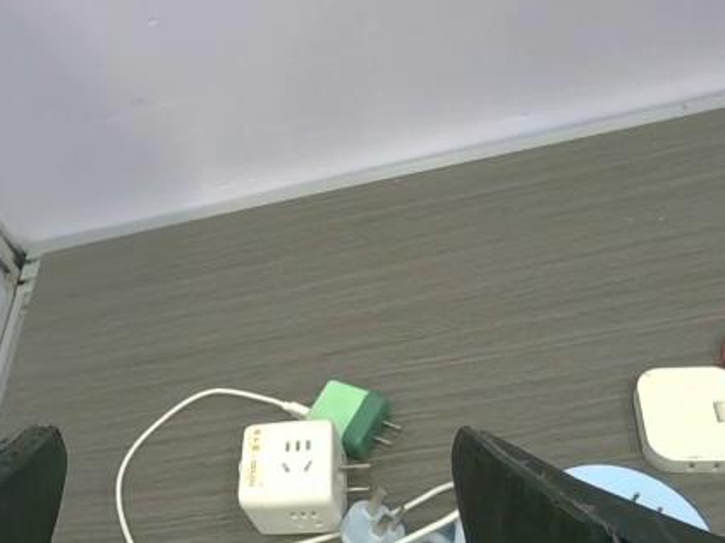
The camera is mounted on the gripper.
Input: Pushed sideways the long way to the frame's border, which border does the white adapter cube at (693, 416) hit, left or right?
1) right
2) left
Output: 2
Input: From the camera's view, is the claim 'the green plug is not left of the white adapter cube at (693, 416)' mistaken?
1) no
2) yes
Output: 2
